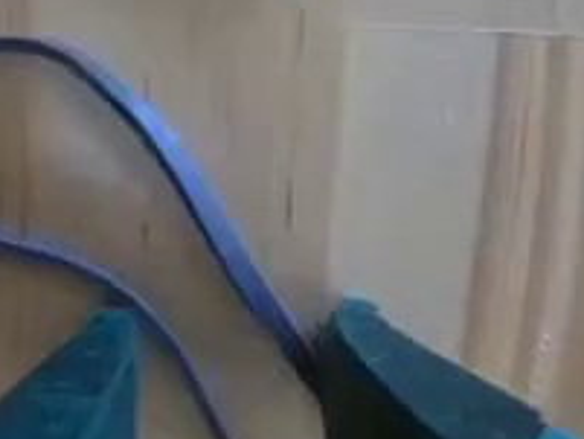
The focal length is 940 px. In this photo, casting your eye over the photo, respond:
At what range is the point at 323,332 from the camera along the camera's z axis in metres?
0.107

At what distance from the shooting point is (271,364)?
110 millimetres

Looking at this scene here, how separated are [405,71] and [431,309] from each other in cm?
2.8

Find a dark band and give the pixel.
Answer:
[50, 71]

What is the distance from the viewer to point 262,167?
106mm

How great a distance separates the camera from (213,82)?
103mm

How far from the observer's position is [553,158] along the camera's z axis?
111mm

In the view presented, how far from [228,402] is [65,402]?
0.036 m

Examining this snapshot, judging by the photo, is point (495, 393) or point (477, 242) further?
point (477, 242)

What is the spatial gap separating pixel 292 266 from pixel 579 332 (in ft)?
0.114

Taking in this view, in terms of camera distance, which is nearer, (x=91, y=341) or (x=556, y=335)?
(x=91, y=341)

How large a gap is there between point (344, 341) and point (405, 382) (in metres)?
0.012

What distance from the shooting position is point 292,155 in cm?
10.6

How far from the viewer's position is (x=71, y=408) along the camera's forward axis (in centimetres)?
7.6

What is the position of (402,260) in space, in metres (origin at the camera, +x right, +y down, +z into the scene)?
(0.012, 0.005, 0.111)

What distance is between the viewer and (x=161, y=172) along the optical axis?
0.104 m

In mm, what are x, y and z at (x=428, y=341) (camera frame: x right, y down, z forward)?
(15, 14, 113)
